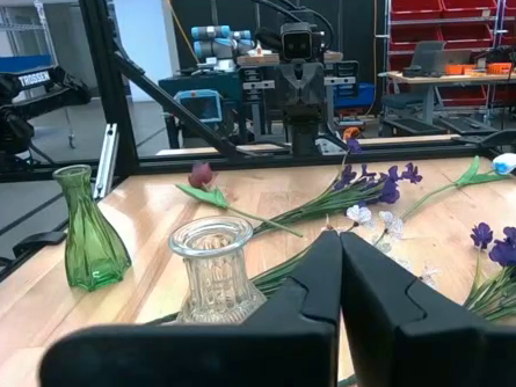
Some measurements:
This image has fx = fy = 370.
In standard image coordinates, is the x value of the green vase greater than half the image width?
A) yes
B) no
B
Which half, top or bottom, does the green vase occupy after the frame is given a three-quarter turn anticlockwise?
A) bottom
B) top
B
